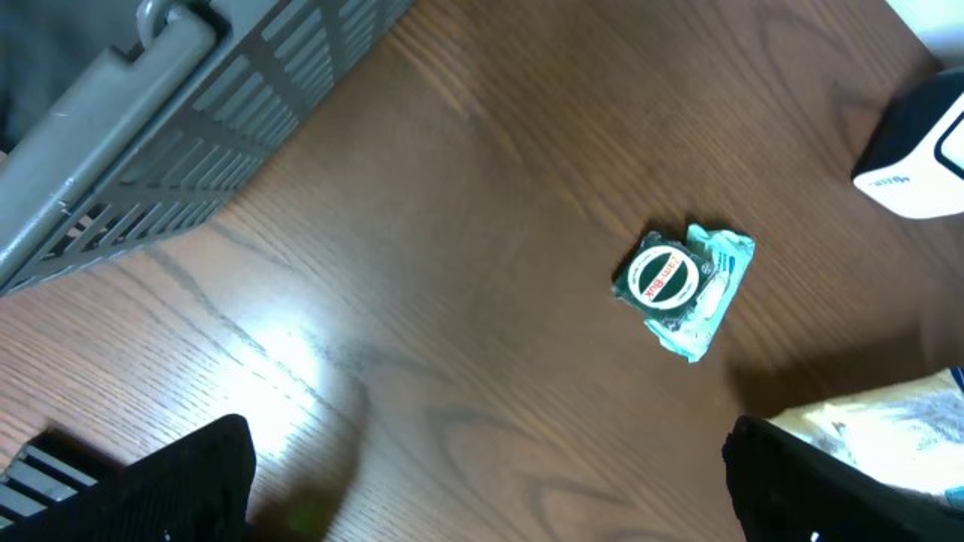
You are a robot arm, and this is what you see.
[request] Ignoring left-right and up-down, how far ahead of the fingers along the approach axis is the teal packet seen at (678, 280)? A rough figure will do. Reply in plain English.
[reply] The gripper's remaining advance to be level with the teal packet seen at (678, 280) is 30 cm.
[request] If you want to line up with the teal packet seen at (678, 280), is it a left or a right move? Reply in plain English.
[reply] In this image, the teal packet seen at (678, 280) sits on the gripper's right.
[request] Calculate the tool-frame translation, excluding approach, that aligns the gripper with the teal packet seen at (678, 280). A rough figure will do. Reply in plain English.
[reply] The sideways and vertical offset from the gripper's axis to the teal packet seen at (678, 280) is 16 cm right and 12 cm down.
